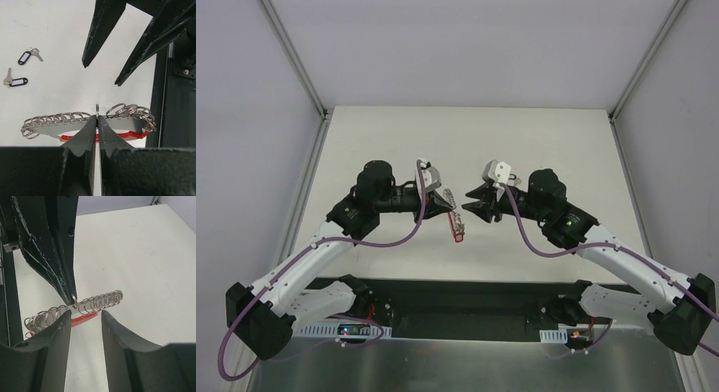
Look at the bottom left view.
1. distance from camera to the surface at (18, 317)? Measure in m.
0.405
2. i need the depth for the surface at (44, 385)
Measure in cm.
6.6
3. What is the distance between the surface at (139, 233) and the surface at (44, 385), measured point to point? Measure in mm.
645
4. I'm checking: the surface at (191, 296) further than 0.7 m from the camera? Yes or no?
no
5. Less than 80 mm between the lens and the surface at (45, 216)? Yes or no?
no
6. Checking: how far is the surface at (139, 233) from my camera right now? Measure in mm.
623
